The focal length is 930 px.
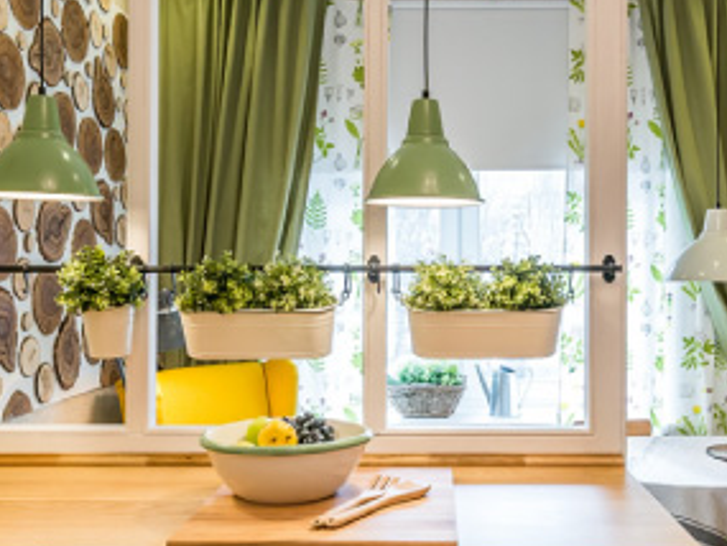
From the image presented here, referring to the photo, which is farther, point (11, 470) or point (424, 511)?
point (11, 470)

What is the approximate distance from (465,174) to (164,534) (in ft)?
2.92

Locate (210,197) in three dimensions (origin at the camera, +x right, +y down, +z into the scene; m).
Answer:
(-0.67, -0.33, 4.22)

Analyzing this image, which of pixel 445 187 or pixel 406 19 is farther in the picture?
pixel 406 19

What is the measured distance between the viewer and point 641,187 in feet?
13.8

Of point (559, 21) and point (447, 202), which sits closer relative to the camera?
point (447, 202)

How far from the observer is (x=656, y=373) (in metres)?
4.17

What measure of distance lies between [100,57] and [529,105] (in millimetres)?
1865

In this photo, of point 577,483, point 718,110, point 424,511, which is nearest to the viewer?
point 424,511

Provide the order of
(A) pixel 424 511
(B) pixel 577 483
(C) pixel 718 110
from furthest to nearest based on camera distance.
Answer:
1. (C) pixel 718 110
2. (B) pixel 577 483
3. (A) pixel 424 511

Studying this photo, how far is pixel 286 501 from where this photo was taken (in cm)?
177

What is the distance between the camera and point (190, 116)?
4300 millimetres

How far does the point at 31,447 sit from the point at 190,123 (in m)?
2.33

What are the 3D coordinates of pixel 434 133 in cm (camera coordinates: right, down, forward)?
(15, -29, 194)

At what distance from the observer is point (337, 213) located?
4.34 m

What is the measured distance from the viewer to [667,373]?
4.18m

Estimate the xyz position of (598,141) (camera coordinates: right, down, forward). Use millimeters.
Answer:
(553, -305, 2156)

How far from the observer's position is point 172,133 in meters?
4.28

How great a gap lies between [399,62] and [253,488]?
2.90 metres

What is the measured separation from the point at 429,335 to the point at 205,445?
0.51 meters

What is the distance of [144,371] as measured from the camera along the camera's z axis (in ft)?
7.41

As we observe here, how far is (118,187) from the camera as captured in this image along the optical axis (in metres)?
4.10

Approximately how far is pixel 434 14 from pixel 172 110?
4.18ft
